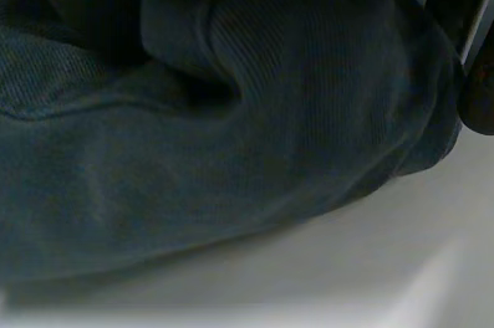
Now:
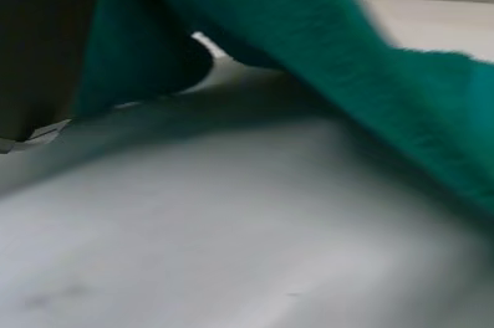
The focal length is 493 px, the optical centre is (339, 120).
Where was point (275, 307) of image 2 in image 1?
out of view
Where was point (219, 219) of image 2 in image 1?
out of view
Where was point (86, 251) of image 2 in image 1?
out of view
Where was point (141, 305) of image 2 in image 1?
out of view
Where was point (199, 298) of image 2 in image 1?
out of view
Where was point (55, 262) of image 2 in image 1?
out of view
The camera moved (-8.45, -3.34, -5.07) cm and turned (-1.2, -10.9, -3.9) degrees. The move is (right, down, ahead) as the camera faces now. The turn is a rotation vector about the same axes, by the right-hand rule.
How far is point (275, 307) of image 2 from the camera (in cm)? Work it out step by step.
Same point in image 1: out of view, so can't triangulate
Depth: about 19.1 cm
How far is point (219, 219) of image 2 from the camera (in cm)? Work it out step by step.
Same point in image 1: out of view, so can't triangulate
Depth: about 24.8 cm
